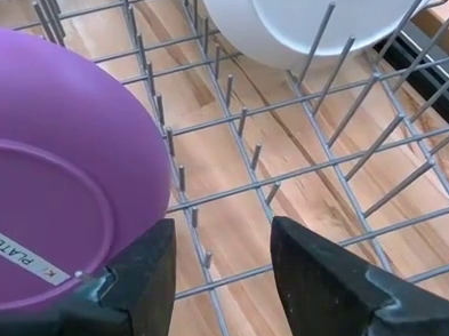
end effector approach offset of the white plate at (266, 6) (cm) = 20.5
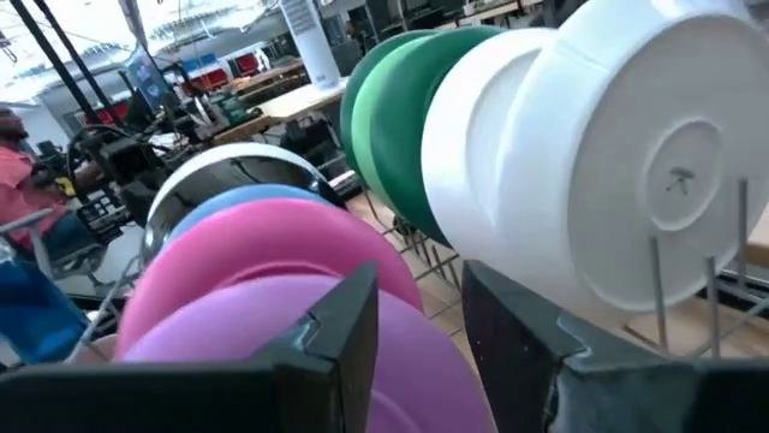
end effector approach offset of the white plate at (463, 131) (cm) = 16.4
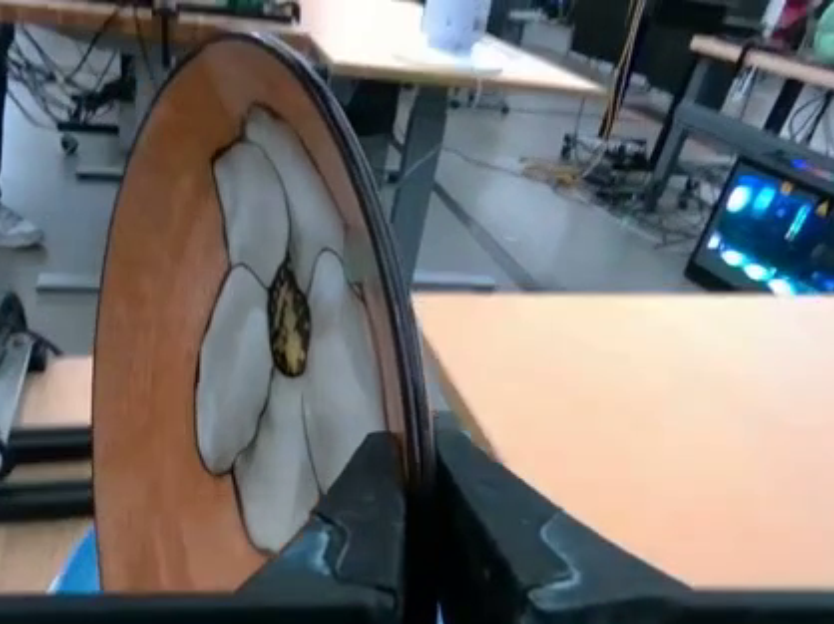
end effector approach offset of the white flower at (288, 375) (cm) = 4.9
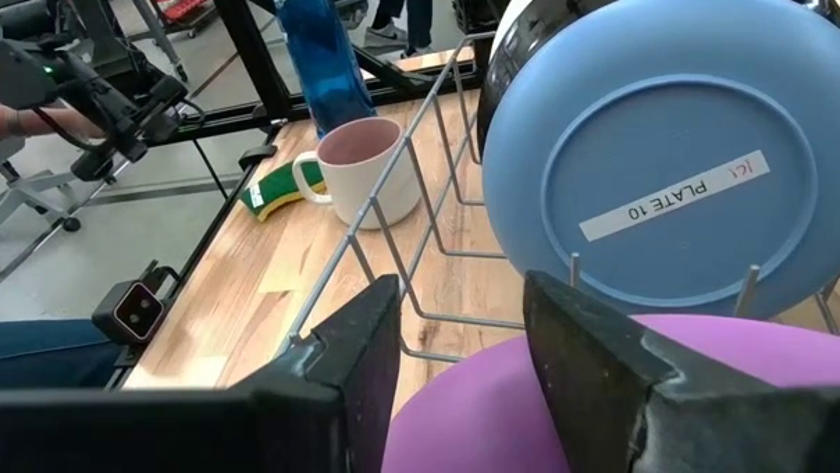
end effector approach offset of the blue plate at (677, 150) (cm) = 9.6
